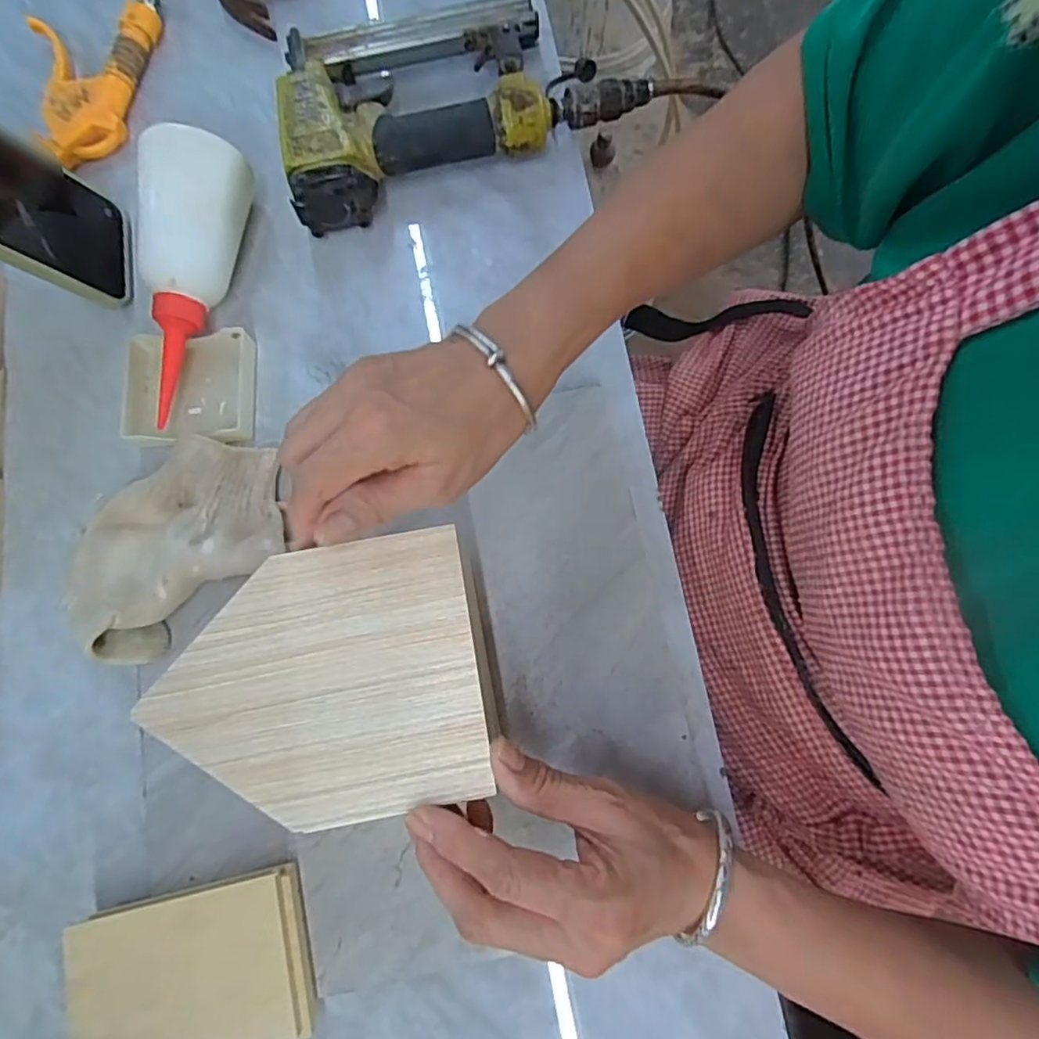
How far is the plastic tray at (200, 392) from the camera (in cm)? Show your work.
Opposite edges: (124, 385), (255, 385)
True size ≈ 8.4 cm
Size in the image = 255 − 124 = 131 px
Focal length ≈ 610 px
Depth = focal length × true size / size in the image = 610 × 8.4 / 131 = 39.1 cm
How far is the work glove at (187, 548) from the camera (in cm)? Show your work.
Opposite edges: (71, 626), (277, 450)
True size ≈ 15.8 cm
Size in the image = √((277 − 71)² + (626 − 450)²) = 271 px
Depth = focal length × true size / size in the image = 610 × 15.8 / 271 = 35.6 cm
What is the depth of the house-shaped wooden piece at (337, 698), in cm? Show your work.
Opposite edges: (131, 719), (486, 651)
True size ≈ 15.8 cm
Size in the image = √((486 − 131)² + (719 − 651)²) = 361 px
Depth = focal length × true size / size in the image = 610 × 15.8 / 361 = 26.7 cm
